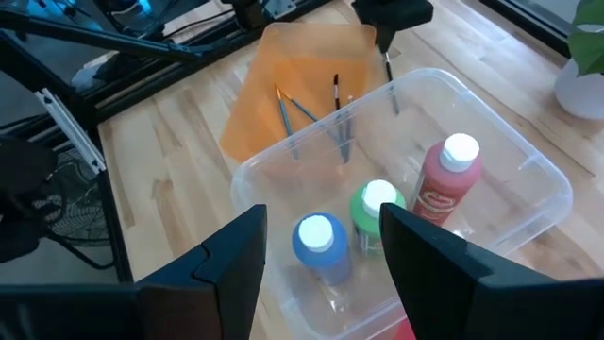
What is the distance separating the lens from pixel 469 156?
0.839 ft

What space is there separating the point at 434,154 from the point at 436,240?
23.0 cm

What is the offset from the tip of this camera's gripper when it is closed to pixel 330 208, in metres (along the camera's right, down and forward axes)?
(0.031, 0.038, 0.320)

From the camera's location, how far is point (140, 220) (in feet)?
1.55

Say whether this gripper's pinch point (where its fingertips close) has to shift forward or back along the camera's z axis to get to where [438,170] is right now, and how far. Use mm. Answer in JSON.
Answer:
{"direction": "forward", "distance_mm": 170}

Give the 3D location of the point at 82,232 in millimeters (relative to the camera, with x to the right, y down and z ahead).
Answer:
(-855, 256, 1191)

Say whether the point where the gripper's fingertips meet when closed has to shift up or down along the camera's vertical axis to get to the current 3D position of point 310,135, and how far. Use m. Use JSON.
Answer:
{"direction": "up", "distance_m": 0.051}

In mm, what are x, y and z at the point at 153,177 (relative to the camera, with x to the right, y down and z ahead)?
(-244, 16, 505)

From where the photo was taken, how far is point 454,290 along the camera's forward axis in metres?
0.07

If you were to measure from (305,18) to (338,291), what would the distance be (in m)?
0.51

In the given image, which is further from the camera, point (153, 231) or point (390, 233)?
point (153, 231)

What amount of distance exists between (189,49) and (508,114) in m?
0.55

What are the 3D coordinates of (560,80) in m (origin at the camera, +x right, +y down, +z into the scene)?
(0.357, -0.119, 0.418)

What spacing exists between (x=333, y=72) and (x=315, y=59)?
0.05 m

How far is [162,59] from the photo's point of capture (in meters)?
0.55

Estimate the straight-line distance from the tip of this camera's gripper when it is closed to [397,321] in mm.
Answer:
167

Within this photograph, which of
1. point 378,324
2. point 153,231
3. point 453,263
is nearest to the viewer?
point 453,263

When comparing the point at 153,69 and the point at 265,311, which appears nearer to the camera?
the point at 265,311

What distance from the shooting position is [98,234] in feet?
4.06

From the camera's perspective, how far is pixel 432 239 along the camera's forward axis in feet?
0.25

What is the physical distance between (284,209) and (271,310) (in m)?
0.13

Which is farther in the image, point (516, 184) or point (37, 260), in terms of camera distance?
point (37, 260)

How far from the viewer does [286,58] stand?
0.57m

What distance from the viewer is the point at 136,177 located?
512 millimetres

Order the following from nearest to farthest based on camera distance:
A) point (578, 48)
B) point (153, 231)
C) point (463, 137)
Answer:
point (463, 137), point (578, 48), point (153, 231)

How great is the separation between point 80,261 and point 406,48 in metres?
1.59

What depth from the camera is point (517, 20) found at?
51.2 centimetres
